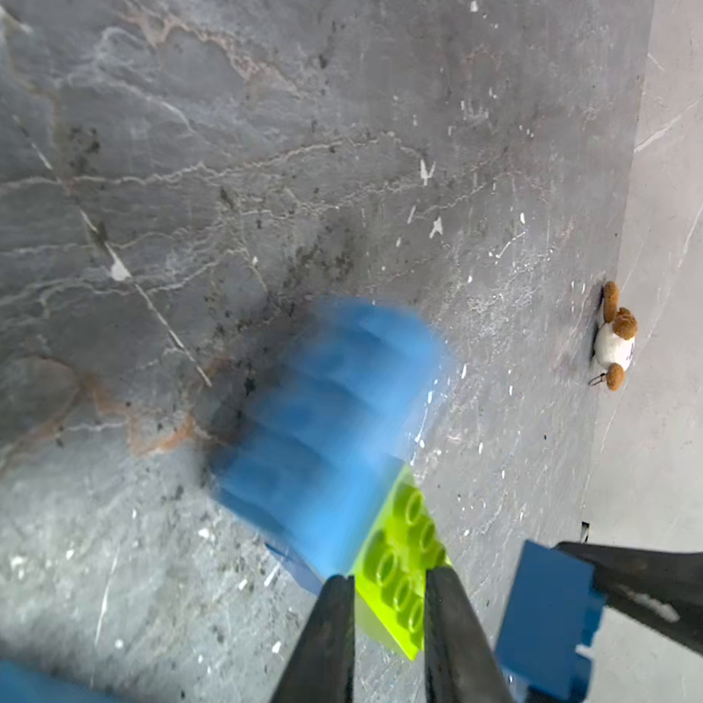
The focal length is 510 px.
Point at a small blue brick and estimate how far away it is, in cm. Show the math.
Position in the image: (553, 611)
Edge pixels: (505, 610), (594, 634)
Size in the image = sqrt((594 - 505)^2 + (634 - 610)^2) = 92 px
Real size ≈ 2.3 cm
Distance from the camera = focal length * real size / size in the image = 510 * 2.3 / 92 = 12.8 cm
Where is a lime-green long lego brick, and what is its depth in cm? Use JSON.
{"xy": [404, 551], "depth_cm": 14.9}
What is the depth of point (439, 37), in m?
0.196
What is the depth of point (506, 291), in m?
0.302
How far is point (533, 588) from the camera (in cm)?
13.6
